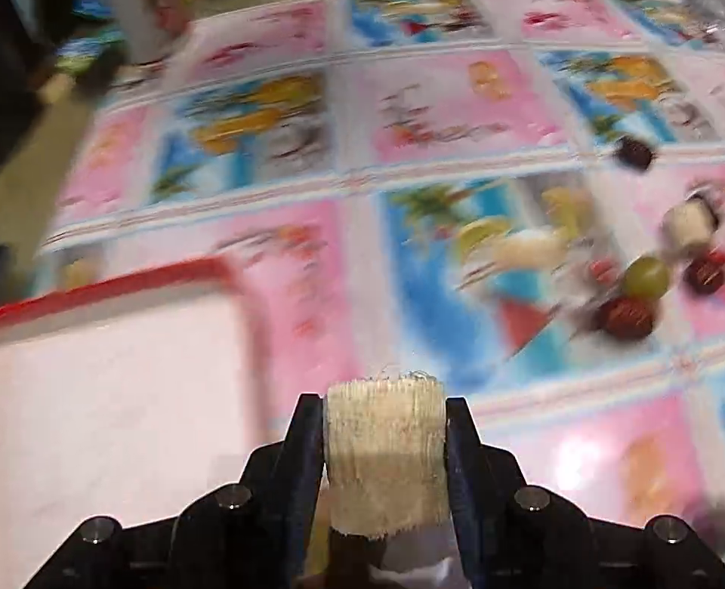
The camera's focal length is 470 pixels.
> Can you tell how far pixel 683,506 is from the camera?
A) 157mm
B) 91mm
C) 271mm
A
> Along the viewing direction, how far away is pixel 55,275?
A) 62mm
B) 257mm
C) 126mm
D) 524mm
B
> Is the distance from the camera to pixel 519,587 smaller than the distance from the camera to pixel 344,361?
A) No
B) Yes
B
